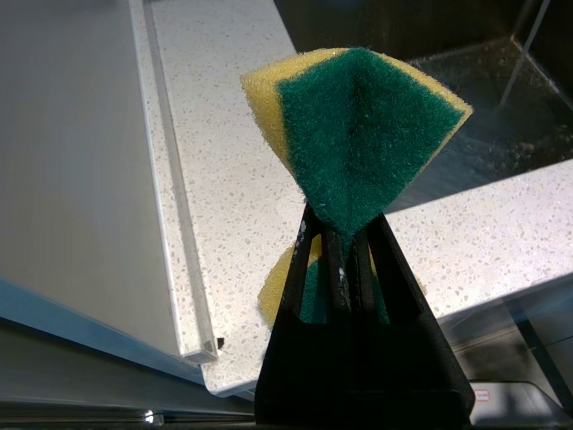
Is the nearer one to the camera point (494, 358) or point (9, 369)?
point (9, 369)

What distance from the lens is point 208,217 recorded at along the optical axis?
351mm

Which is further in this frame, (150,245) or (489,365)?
(489,365)

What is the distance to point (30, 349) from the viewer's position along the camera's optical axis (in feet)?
0.532

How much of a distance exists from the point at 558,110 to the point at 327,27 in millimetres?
405

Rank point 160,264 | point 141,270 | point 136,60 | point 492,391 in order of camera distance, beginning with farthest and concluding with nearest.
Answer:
point 492,391, point 136,60, point 160,264, point 141,270

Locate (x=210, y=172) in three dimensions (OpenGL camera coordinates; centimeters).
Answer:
(-7.2, 4.1, -37.5)

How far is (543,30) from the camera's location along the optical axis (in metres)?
0.640

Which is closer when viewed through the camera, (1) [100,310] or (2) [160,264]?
(1) [100,310]

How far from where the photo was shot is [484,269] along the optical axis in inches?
12.10

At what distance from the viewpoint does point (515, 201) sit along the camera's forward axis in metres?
0.332

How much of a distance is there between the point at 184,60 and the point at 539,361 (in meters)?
1.109

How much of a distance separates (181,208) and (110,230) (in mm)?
113

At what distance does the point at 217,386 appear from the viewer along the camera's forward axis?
0.283 m

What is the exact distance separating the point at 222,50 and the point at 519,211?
1.202 feet

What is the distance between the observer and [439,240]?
0.321 meters

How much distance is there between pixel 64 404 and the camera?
0.191 m

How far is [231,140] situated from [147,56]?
0.445ft

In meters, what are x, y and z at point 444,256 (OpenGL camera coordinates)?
(0.132, -0.035, -0.315)

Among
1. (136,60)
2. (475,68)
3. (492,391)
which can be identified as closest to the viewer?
(136,60)

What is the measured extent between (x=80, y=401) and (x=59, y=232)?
0.093m

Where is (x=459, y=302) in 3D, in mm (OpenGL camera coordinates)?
(136, -69, -297)

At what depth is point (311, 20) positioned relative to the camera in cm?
58.7
